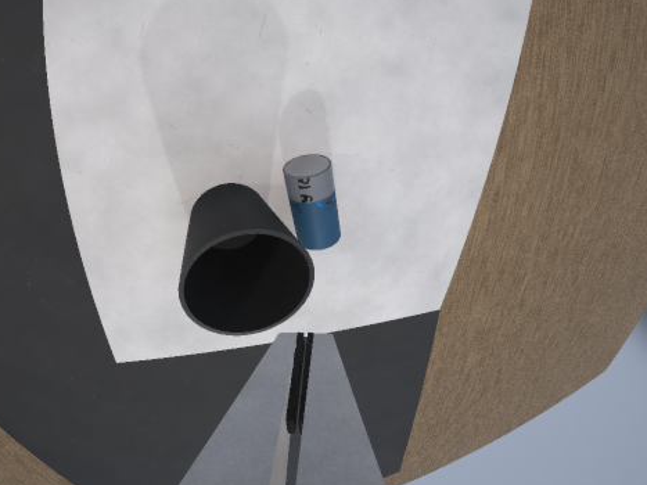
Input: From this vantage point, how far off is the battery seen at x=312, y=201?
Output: 265 millimetres
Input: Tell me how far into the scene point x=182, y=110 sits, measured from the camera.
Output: 232 millimetres
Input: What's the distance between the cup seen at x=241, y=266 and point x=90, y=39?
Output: 185 millimetres
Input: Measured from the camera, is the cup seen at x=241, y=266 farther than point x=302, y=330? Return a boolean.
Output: false
